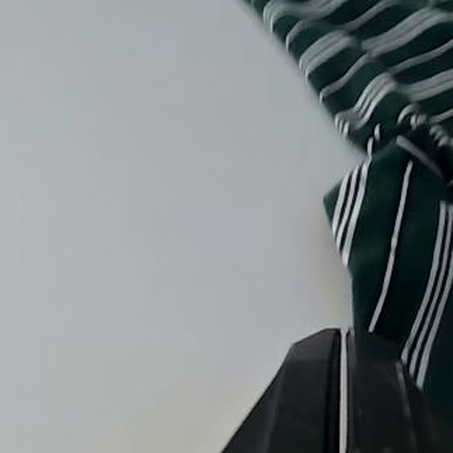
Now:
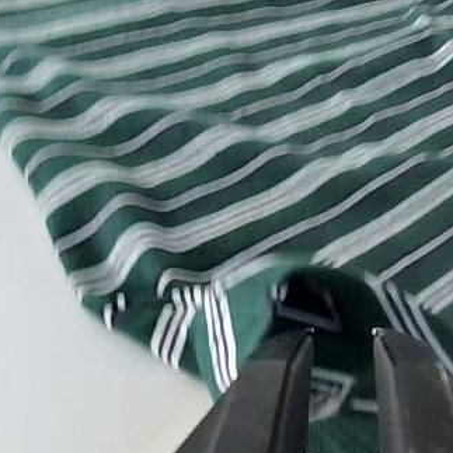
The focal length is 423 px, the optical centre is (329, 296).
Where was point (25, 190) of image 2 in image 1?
[279, 51]
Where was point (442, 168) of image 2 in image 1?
out of view
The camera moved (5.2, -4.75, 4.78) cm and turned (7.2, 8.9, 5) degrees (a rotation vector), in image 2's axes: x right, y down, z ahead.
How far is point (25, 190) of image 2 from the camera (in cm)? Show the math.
Same point in image 1: (279, 51)
Lens distortion: small
Corrected for the turn = (279, 51) rotated by (-7.2, -8.9, -5) degrees = (197, 119)
Disparity in x = 197 - 25 = 172 px
Pixels from centre = 197 - 329 = -132 px
Depth = (focal length * move right - pixels from centre * move ahead) / disparity = (423 * 5.2 - (-132) * 4.78) / 172 = (2199.6 - (-630.96)) / 172 = 2830.56 / 172 = 16.5 cm
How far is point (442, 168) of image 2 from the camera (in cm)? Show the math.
Same point in image 1: out of view, so can't triangulate
Depth: about 21.5 cm
